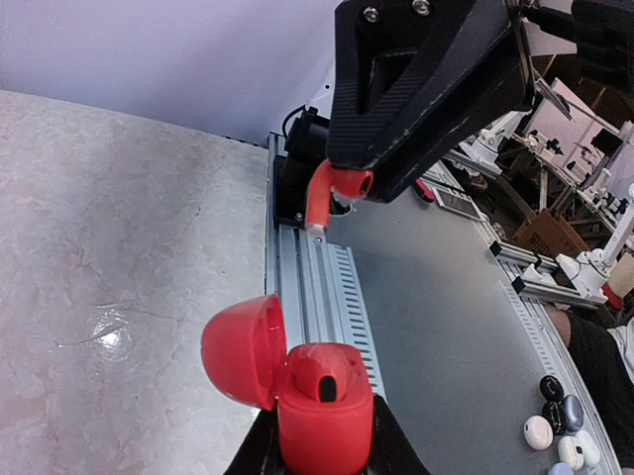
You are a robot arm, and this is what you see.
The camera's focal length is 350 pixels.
1. Can you tell me whether the red charging case @ (x=325, y=415) or pixel (x=127, y=343) is closer to the camera?
Options: pixel (x=127, y=343) | the red charging case @ (x=325, y=415)
the red charging case @ (x=325, y=415)
2. Can you tell me whether pixel (x=510, y=59) or pixel (x=168, y=311) is closer to the camera?
Options: pixel (x=168, y=311) | pixel (x=510, y=59)
pixel (x=510, y=59)
3. Can you tell me whether pixel (x=302, y=359) or pixel (x=159, y=91) is closer to the camera?
Options: pixel (x=302, y=359) | pixel (x=159, y=91)
pixel (x=302, y=359)
